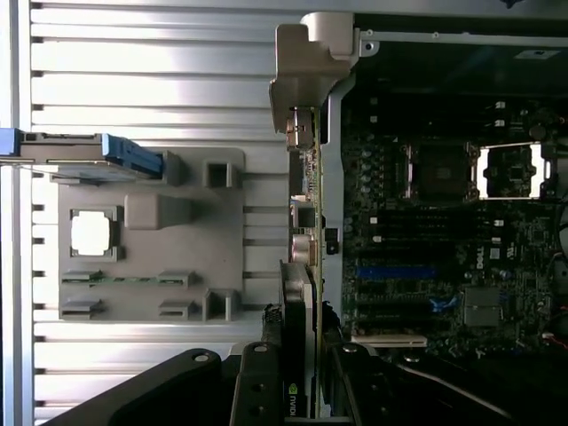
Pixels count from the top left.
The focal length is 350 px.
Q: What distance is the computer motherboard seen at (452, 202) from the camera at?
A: Around 40.9 cm.
